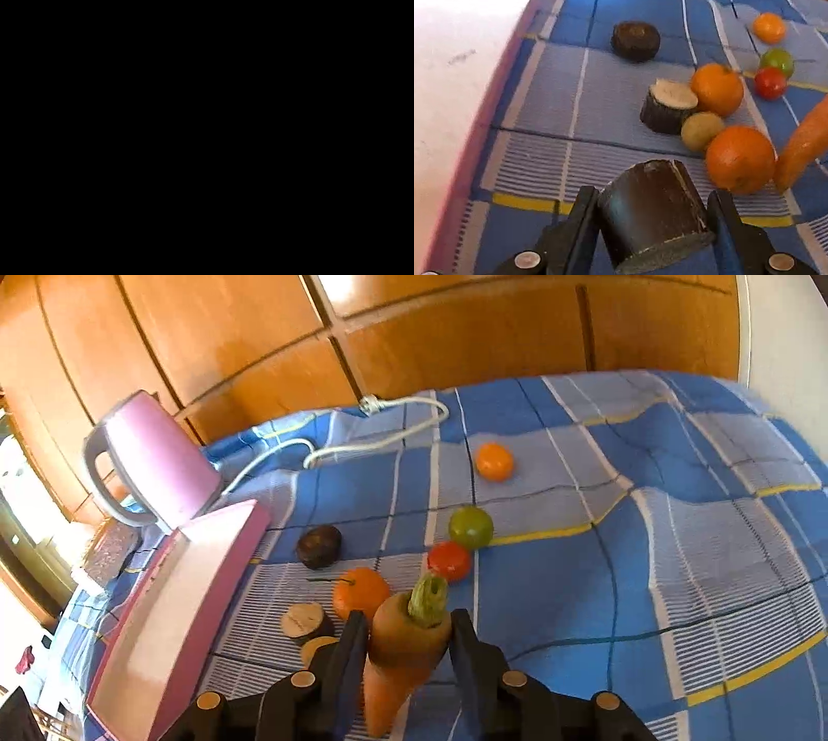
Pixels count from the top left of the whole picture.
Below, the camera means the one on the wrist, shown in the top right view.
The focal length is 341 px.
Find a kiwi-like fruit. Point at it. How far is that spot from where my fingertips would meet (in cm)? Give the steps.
Where the fingertips would meet: pixel (651, 194), depth ≈ 13.1 cm
Kiwi-like fruit: pixel (700, 131), depth ≈ 19.7 cm
Forward = object depth − fingertip depth = 19.7 − 13.1 = 6.6 cm
Right of the fingertips ≈ 2.8 cm
Down from the fingertips ≈ -2.0 cm
Straight-line distance = √(forward² + right² + down²) = √(6.6² + 2.8² + (-2.0)²) = 7.4 cm
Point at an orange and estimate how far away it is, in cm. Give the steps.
Position in the image: (739, 159)
Edge pixels: (740, 125), (740, 194)
Apparent span = 194 − 125 = 69 px
Real span ≈ 3.7 cm
Depth = focal length × real span / apparent span = 341 × 3.7 / 69 = 18.3 cm
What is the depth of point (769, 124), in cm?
24.7
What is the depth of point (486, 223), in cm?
13.7
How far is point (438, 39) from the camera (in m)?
0.230
